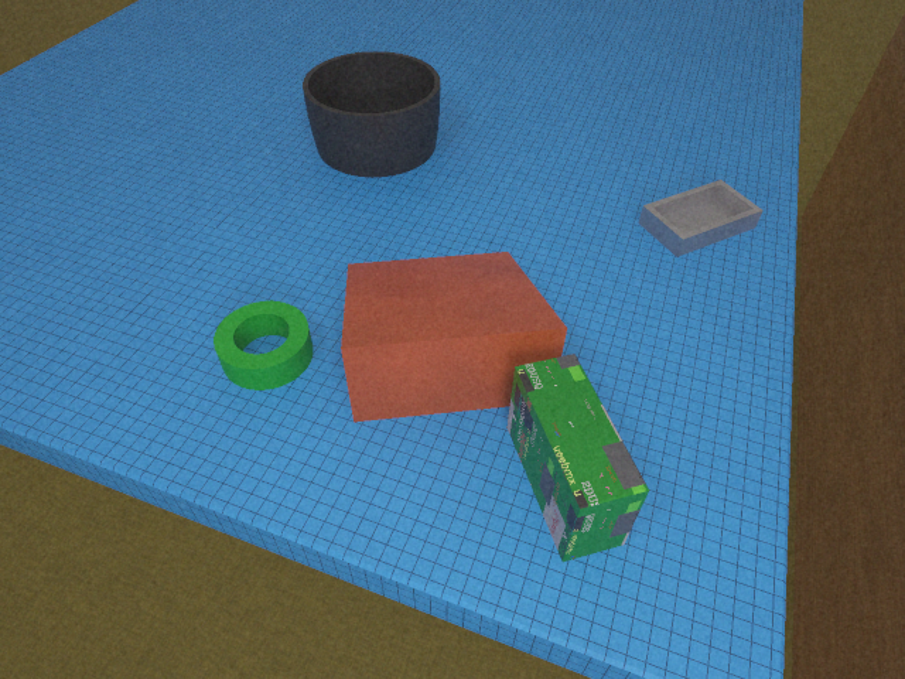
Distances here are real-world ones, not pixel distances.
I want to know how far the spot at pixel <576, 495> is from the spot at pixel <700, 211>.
30.0cm
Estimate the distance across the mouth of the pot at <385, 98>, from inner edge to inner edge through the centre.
10.0cm
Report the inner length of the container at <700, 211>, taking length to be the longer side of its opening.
6.5cm
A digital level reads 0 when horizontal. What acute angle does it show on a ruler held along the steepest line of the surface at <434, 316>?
25 degrees
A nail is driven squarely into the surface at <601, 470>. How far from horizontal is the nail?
90 degrees
